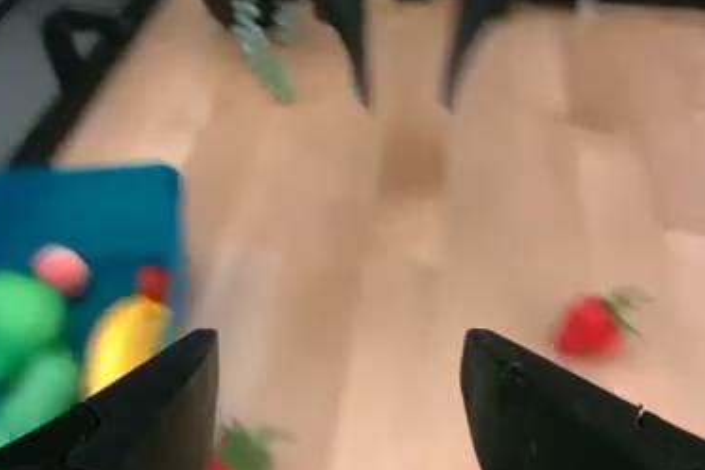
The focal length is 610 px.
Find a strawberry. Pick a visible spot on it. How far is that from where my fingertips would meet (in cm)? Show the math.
Where the fingertips would meet: pixel (344, 356), depth ≈ 11.0 cm
Strawberry: pixel (590, 331), depth ≈ 32.6 cm
Ahead = object depth - fingertip depth = 32.6 - 11.0 = 21.6 cm
Right of the fingertips ≈ 15.2 cm
Down from the fingertips ≈ 2.5 cm
Total distance = √(ahead² + right² + down²) = √(21.6² + 15.2² + 2.5²) = 26.5 cm
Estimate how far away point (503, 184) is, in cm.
42.9
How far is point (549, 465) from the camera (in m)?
0.08
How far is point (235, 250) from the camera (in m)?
0.40
